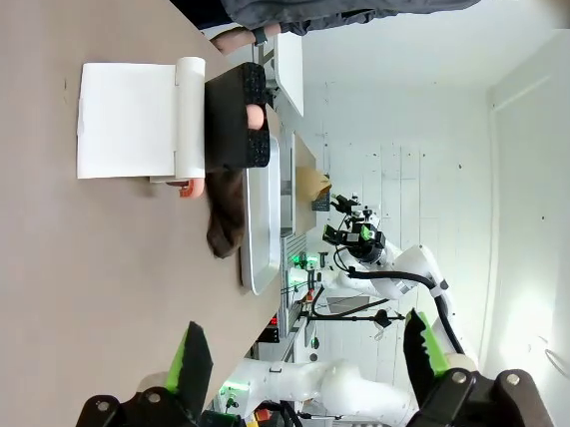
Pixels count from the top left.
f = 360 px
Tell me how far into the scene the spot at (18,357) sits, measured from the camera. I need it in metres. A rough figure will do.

Around 0.19 m.

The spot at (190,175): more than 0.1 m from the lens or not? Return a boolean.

true

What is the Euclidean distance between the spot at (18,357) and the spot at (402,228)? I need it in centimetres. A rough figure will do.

Just about 393 cm.

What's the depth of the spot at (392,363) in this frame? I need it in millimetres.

Somewhere near 3677 mm.

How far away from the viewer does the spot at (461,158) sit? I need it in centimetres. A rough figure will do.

The spot at (461,158) sits about 358 cm away.

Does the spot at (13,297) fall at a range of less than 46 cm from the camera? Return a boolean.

true

